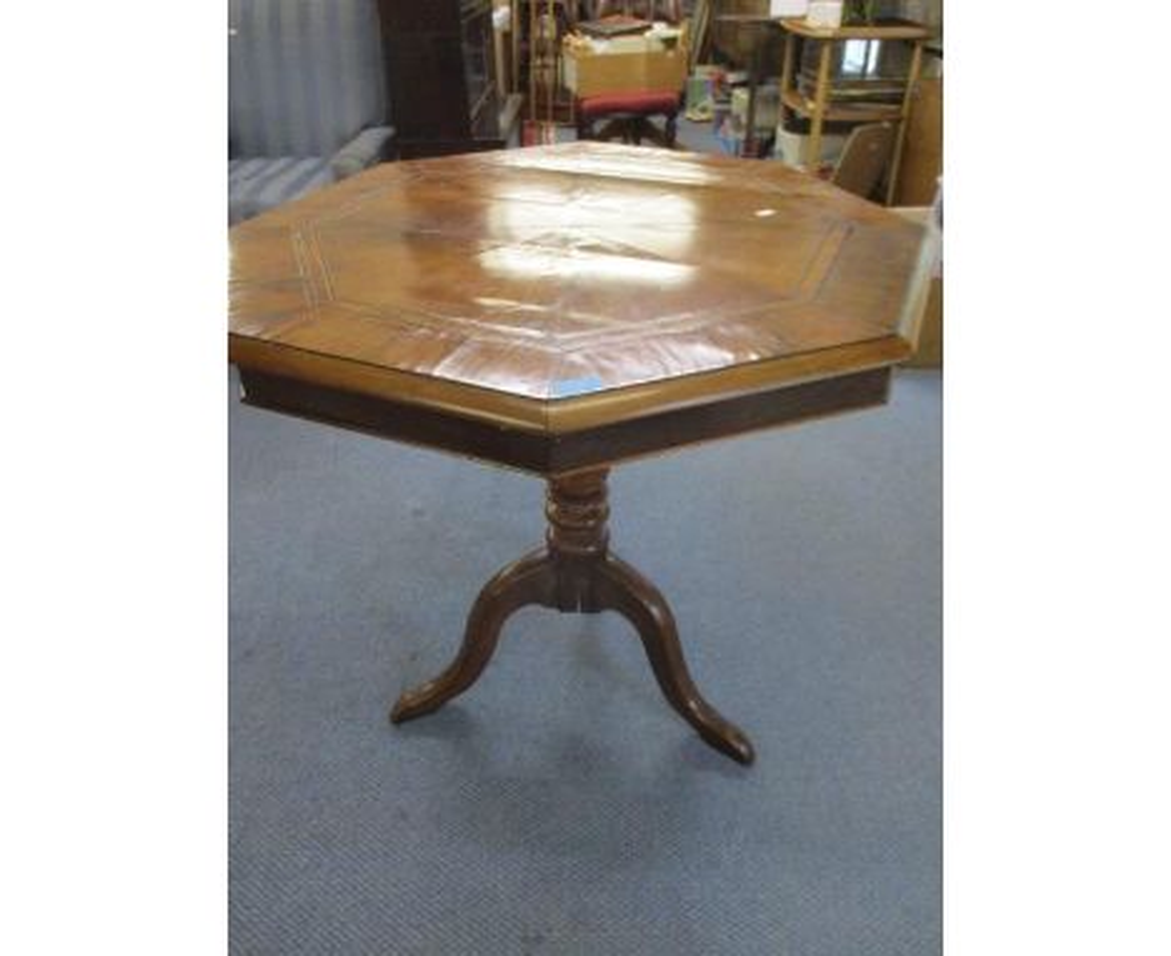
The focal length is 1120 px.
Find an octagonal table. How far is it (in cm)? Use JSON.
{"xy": [574, 339], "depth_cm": 116.0}
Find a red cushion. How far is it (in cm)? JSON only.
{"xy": [629, 103], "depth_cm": 399.0}
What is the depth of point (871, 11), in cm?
333.2
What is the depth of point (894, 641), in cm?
187.8
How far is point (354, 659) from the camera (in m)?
1.853
